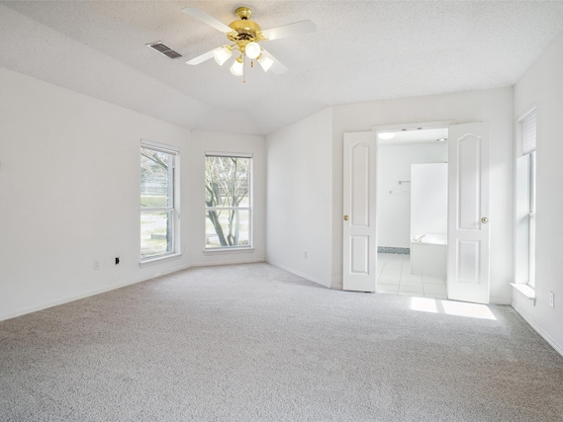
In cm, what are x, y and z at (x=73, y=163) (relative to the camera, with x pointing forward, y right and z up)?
(377, -236, 54)

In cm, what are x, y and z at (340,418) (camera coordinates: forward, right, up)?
(179, 31, -109)

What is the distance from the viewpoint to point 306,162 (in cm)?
512

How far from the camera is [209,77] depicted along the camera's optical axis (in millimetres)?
4025

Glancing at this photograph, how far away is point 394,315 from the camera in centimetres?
344

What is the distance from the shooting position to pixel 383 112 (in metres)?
4.31

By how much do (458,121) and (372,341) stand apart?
2.78 meters

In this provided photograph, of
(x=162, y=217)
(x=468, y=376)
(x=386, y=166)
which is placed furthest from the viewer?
(x=386, y=166)

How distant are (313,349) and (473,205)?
259 centimetres

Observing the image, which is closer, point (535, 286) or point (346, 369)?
point (346, 369)

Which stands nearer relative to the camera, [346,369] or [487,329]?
[346,369]

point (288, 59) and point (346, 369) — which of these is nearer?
point (346, 369)

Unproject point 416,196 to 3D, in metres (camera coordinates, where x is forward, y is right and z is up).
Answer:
(6.36, 2.49, 0.28)

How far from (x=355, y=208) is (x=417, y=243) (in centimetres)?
165

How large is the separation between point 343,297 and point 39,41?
4031mm

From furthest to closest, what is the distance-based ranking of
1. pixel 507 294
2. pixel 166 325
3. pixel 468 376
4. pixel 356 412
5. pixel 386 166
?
pixel 386 166 > pixel 507 294 > pixel 166 325 > pixel 468 376 > pixel 356 412

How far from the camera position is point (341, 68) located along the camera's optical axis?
3.64 meters

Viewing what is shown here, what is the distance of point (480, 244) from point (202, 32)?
3650 millimetres

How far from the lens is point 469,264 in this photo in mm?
3944

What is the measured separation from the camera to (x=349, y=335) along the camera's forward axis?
9.55 feet

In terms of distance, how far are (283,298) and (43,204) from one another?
2785 millimetres

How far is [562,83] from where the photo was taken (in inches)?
106

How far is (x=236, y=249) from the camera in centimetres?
613
